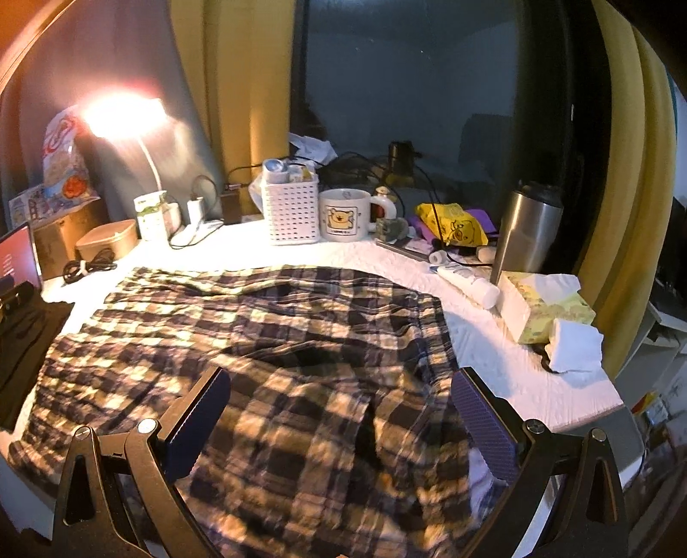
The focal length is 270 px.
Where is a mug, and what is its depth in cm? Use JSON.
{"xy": [344, 208], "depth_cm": 43.8}
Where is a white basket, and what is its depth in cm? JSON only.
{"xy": [290, 206], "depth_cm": 42.2}
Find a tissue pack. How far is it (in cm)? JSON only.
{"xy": [528, 316], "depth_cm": 22.8}
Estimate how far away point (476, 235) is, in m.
0.408
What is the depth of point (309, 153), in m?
0.472
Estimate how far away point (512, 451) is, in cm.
5.5
